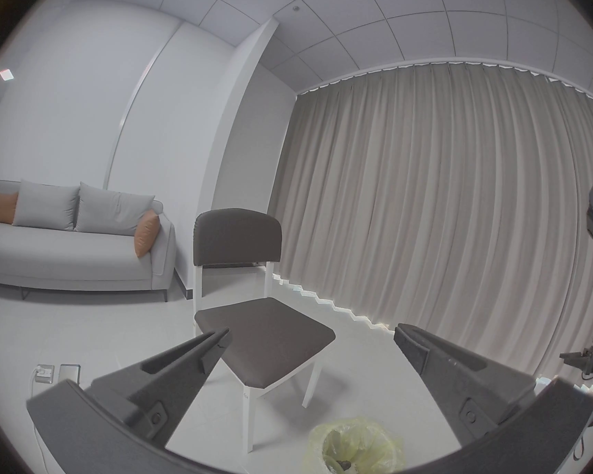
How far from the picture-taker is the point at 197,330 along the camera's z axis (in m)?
0.57

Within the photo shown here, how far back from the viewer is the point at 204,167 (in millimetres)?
1258

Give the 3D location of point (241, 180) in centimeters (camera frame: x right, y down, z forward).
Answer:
(-71.6, -73.3, 223.6)

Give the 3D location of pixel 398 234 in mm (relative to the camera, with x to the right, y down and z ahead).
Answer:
(877, -26, 1400)

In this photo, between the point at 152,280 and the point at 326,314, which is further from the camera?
the point at 326,314

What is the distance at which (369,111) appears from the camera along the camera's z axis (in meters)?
1.69

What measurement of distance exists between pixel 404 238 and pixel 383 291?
50.7 centimetres

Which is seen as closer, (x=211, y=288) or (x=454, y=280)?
(x=454, y=280)

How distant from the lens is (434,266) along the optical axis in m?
1.17

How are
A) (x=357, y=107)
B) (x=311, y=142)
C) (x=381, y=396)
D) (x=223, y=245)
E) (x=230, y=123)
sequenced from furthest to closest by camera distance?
(x=311, y=142) > (x=357, y=107) > (x=230, y=123) > (x=381, y=396) > (x=223, y=245)

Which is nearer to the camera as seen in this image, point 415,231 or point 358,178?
point 415,231

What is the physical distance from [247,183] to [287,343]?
2.18 meters

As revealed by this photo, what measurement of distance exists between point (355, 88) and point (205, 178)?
2126 millimetres

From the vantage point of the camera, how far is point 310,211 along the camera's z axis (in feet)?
6.91

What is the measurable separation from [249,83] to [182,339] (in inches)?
112.47

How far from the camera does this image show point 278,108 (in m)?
2.36

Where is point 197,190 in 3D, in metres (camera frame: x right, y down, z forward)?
(-0.783, -0.365, 1.291)

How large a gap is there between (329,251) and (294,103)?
8.127 feet

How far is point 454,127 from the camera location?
1076mm

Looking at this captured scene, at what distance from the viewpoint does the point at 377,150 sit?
1.63 metres

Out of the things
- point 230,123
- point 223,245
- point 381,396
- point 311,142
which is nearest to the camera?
point 223,245

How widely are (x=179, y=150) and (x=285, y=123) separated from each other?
65.11 inches

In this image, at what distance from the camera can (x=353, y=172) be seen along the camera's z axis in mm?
1780
